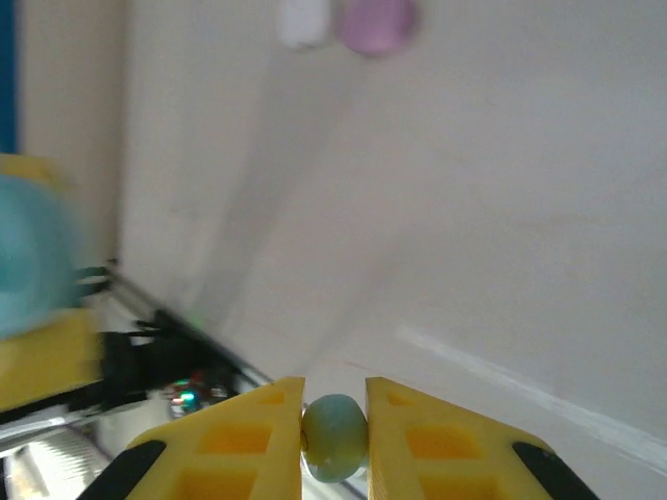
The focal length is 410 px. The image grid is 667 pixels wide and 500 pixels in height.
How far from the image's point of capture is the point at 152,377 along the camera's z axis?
0.492 metres

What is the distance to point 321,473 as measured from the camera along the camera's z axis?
0.269 feet

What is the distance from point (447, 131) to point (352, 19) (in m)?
0.116

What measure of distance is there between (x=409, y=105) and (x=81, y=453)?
2.809ft

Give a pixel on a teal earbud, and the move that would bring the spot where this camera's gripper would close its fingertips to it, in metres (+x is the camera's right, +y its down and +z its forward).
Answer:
(334, 435), offset (-0.001, 0.003, -0.014)

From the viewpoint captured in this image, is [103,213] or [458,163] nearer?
[458,163]

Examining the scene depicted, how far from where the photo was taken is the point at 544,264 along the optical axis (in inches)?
10.03

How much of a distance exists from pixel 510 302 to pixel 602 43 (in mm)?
161

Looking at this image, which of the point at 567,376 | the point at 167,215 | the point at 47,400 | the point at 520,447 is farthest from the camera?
the point at 167,215

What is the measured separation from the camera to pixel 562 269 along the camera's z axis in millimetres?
248

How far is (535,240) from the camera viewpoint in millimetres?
258

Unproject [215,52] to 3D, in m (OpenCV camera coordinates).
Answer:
(-0.136, -0.231, 0.479)

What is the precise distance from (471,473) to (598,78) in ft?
0.832

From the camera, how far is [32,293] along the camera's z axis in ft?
0.301

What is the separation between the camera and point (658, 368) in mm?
220

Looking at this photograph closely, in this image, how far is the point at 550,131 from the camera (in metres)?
0.248

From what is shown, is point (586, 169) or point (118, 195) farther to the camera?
point (118, 195)

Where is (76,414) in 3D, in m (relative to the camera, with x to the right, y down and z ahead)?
(-0.270, 0.176, 0.430)
